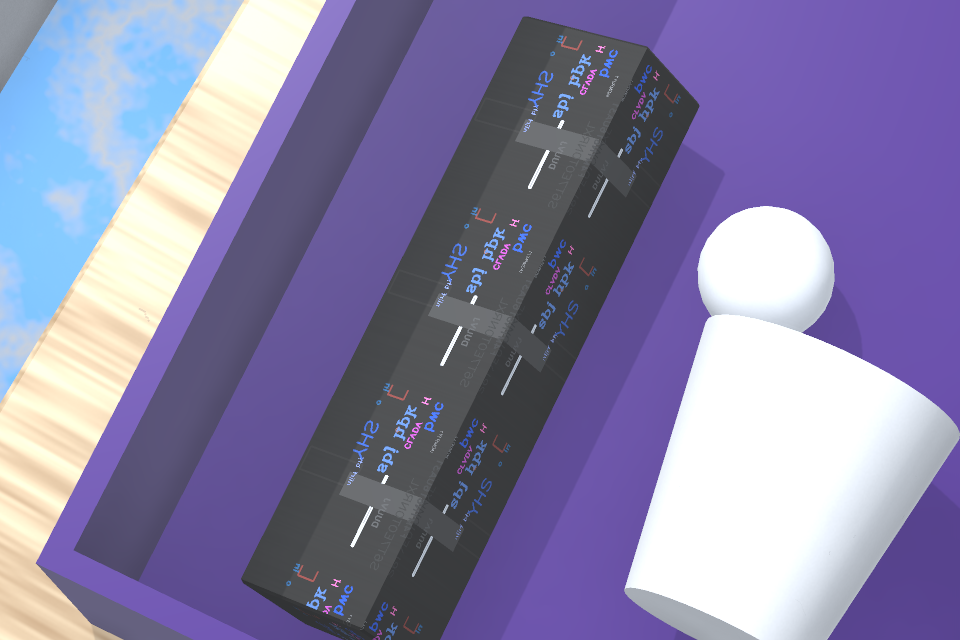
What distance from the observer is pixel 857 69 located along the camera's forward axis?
99.9cm

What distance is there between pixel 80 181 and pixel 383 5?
33.58 inches

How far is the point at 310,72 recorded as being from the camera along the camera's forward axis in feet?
2.880

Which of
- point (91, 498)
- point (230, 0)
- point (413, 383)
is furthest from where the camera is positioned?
point (230, 0)

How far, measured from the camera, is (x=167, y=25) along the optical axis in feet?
5.830

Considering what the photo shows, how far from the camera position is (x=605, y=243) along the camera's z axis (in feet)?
3.126

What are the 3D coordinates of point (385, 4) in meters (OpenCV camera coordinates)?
(-0.026, -0.088, 0.928)

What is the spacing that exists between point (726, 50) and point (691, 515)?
0.545 ft

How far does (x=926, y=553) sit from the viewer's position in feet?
3.173

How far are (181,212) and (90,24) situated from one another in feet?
2.634

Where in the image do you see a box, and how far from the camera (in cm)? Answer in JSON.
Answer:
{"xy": [474, 337], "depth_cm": 93.1}

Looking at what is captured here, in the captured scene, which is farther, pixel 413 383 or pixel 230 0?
pixel 230 0

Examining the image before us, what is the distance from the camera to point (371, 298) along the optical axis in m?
0.984

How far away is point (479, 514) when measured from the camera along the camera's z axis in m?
0.938

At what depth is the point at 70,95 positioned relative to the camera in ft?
5.803

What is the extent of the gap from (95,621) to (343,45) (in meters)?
0.185

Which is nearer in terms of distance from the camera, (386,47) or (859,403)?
(859,403)

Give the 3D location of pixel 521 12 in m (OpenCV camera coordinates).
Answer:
(0.013, -0.093, 1.004)
